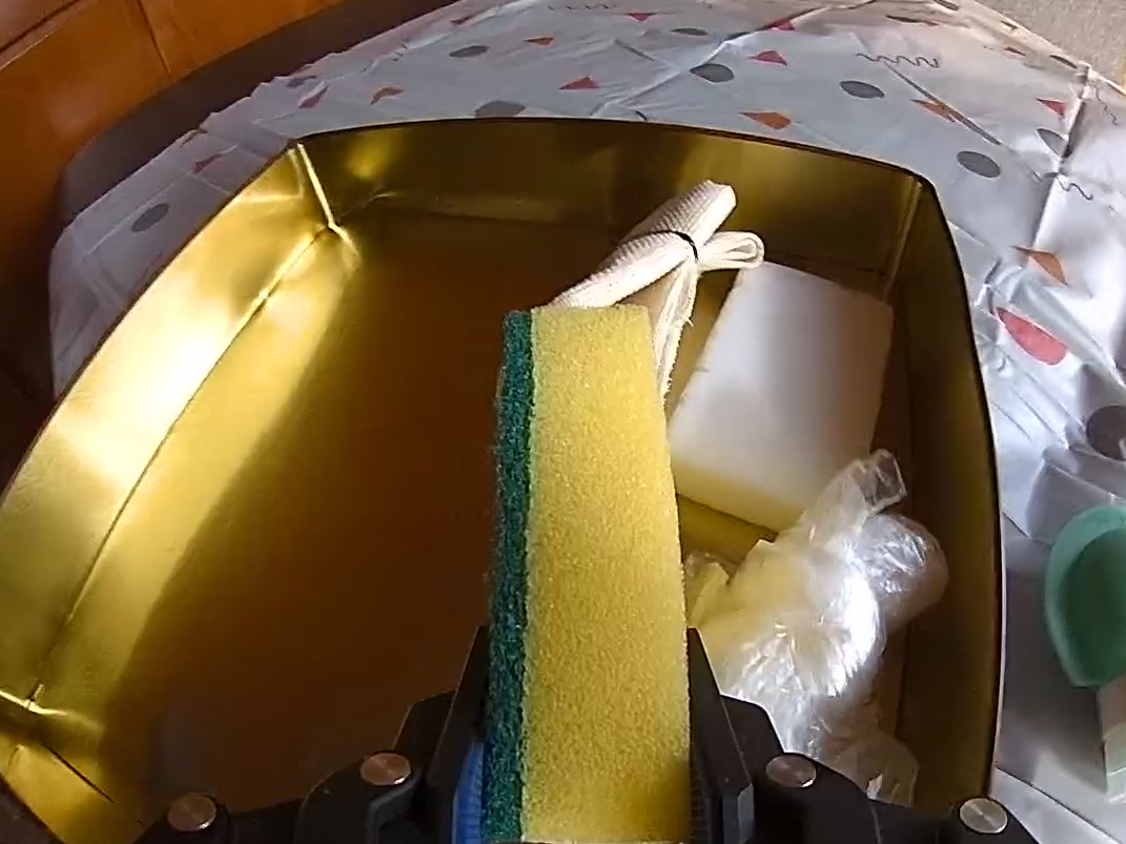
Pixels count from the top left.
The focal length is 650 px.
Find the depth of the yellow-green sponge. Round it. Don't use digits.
nine centimetres
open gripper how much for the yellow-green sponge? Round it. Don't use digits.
three centimetres
